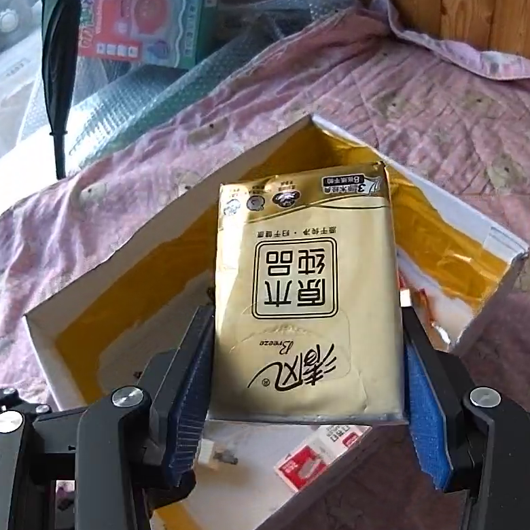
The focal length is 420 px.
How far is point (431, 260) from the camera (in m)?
0.355
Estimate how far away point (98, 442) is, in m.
0.059
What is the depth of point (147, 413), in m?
0.072
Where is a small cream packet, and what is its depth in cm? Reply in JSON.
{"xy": [308, 314], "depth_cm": 10.2}
